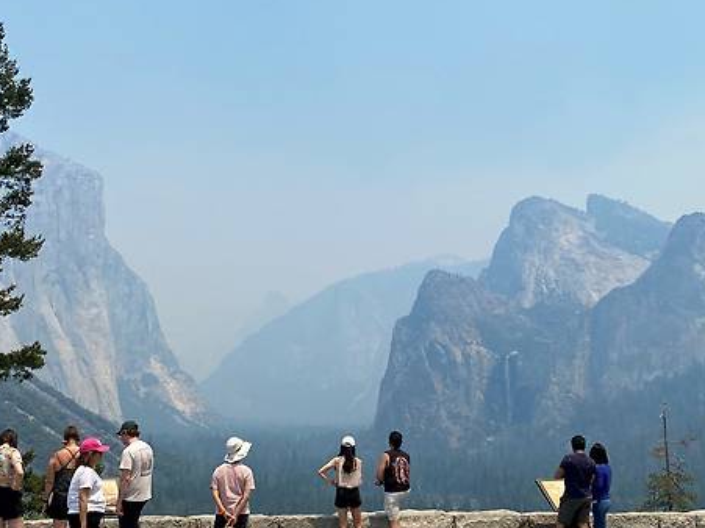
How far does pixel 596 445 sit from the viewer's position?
11999mm

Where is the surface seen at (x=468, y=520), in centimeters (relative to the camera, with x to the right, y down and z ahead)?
(171, 380, 1272)

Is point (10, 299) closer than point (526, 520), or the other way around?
point (526, 520)

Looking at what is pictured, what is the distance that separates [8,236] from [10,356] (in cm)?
329

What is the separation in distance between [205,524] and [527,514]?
15.4 feet

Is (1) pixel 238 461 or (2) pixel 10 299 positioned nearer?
(1) pixel 238 461

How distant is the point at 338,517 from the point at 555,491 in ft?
10.9

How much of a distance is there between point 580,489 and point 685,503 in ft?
204

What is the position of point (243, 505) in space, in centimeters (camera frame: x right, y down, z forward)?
(-133, 295, 1068)

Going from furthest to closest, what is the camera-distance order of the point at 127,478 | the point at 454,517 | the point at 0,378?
the point at 0,378
the point at 454,517
the point at 127,478

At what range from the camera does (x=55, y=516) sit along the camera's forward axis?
10734 mm

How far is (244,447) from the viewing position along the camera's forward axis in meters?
10.8

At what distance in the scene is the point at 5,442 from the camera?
451 inches

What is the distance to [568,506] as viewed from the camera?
39.5 ft

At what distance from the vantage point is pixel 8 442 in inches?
450

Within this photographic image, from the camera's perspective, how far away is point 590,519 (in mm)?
12817

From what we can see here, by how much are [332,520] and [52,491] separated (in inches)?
148

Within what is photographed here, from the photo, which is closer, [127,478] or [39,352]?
[127,478]

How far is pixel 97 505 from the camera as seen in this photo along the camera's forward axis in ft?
34.8

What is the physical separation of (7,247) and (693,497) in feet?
199

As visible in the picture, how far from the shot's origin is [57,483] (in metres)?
10.8

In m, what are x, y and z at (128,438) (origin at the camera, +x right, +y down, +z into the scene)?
(-2.73, 2.13, 10.77)

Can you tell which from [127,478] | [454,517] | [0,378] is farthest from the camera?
[0,378]
